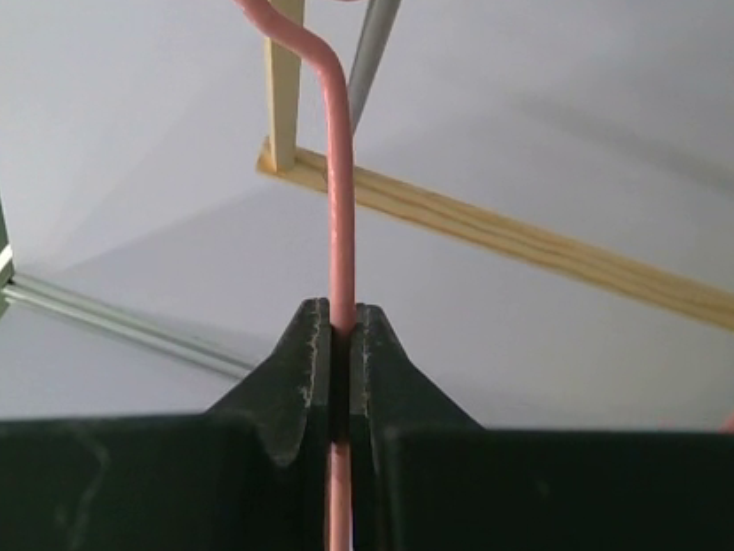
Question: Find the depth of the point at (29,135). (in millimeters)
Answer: 718

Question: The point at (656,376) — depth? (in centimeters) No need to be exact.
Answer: 79

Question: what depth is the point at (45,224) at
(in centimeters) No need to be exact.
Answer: 84

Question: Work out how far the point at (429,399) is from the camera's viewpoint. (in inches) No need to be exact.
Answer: 4

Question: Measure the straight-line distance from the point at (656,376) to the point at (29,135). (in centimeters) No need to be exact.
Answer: 73

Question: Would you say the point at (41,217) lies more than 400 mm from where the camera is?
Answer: Yes.

